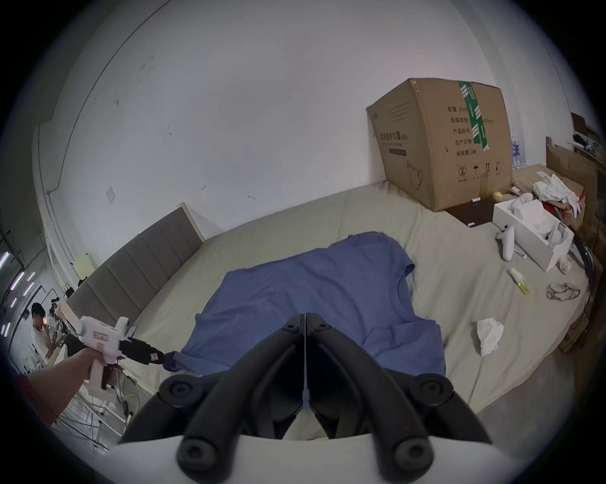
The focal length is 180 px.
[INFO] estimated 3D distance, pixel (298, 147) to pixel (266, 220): 20 in
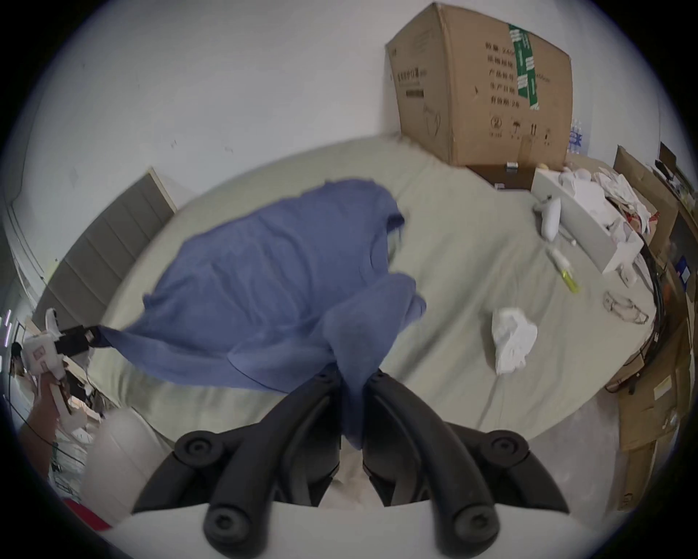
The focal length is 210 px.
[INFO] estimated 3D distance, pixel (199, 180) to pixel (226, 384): 52 in
